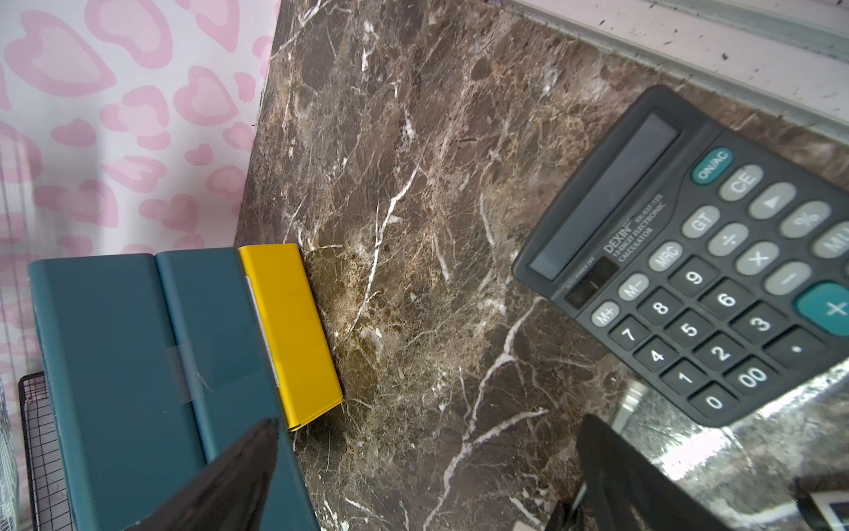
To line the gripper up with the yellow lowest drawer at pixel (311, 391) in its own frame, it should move 4.9 in left and 7.0 in down.
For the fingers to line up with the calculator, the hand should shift 5.6 in right.
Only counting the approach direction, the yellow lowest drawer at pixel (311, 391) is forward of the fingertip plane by 6.9 in.
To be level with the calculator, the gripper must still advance 3.4 in.
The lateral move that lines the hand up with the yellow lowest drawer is 4.9 in left.
